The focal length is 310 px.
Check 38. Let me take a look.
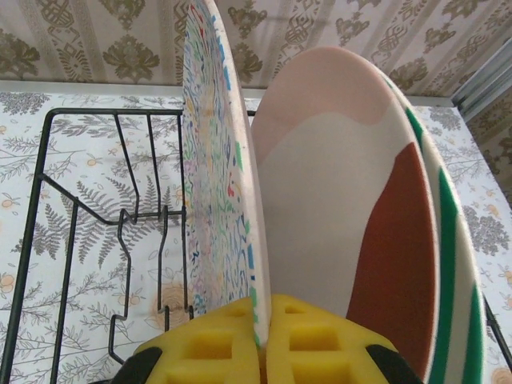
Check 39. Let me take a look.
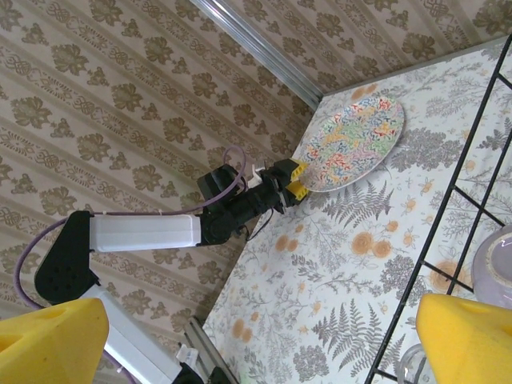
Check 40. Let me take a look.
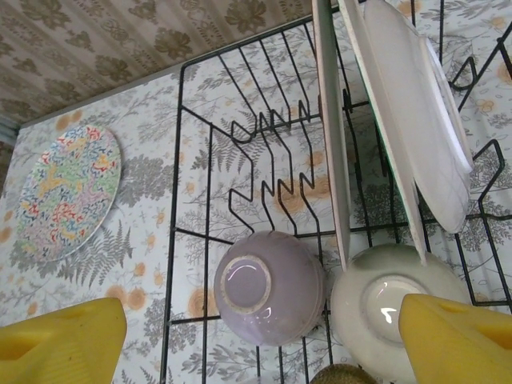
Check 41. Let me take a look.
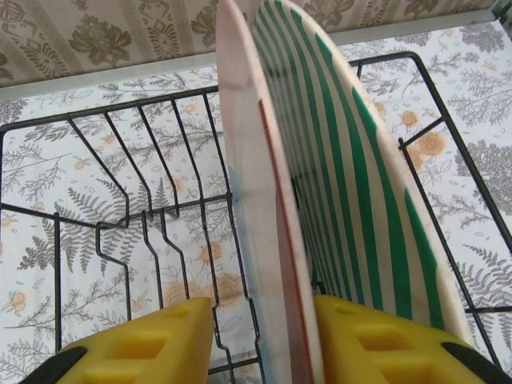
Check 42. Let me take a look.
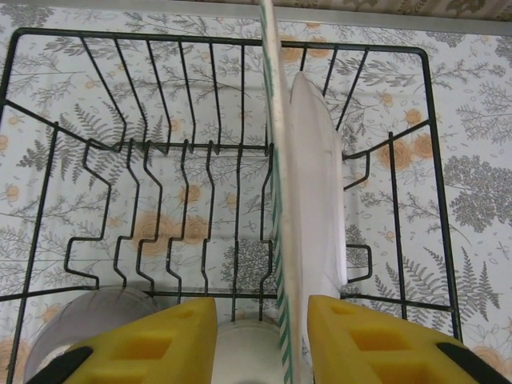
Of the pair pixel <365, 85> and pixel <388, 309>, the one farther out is pixel <365, 85>.
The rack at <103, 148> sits 336 mm from the camera.
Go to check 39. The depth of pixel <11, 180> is 644 mm.
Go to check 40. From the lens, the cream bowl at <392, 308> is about 227 mm away.
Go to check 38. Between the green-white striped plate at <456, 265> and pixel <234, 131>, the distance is 83 mm.
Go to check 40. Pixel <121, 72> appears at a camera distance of 606 mm.
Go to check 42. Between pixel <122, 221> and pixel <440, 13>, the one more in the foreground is pixel <122, 221>.
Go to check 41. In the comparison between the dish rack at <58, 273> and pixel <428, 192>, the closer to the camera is the dish rack at <58, 273>.
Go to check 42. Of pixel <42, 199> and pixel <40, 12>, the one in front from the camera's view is pixel <42, 199>.
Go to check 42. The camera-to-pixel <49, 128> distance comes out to 340 mm.
